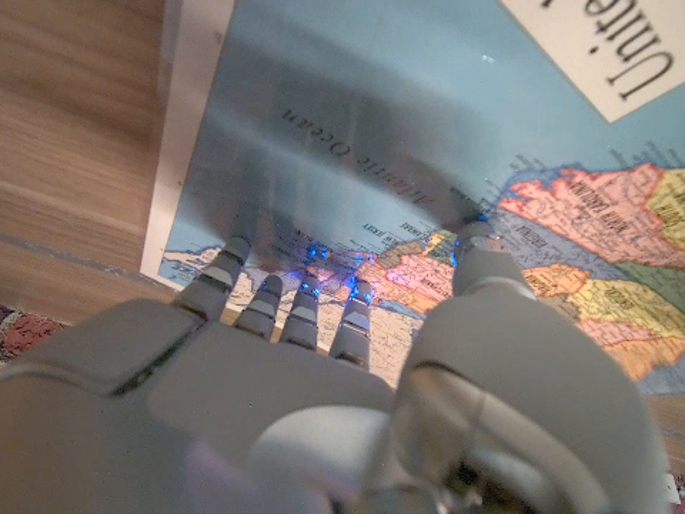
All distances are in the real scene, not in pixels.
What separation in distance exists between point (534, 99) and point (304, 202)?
0.269ft

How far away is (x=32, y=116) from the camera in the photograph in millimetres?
134

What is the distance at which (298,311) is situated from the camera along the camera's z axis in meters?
0.142

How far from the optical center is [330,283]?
183 millimetres

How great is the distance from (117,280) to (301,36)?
0.273 m

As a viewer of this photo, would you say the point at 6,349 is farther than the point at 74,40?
Yes

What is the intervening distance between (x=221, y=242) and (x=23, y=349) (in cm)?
46.5

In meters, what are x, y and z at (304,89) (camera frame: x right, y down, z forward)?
(-0.011, -0.045, 0.094)

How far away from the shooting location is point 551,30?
81 millimetres

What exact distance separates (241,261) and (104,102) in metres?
0.079

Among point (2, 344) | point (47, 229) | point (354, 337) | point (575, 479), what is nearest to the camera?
point (575, 479)

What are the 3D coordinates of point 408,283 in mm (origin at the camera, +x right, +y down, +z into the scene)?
(35, 13, 171)

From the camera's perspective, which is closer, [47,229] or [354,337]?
[354,337]

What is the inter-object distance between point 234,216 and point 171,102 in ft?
0.163

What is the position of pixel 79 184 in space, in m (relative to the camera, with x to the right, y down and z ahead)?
(-0.146, -0.037, 0.168)

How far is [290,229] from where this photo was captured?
14.8 centimetres

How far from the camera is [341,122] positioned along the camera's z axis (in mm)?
101

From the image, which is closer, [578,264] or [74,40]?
[74,40]

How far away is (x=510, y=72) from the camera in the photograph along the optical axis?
0.090 meters

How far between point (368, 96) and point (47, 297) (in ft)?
1.437

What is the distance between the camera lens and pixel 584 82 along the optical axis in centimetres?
9.0

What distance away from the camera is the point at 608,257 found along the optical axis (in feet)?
0.434

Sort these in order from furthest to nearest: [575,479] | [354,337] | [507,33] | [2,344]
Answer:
[2,344] > [354,337] > [507,33] > [575,479]
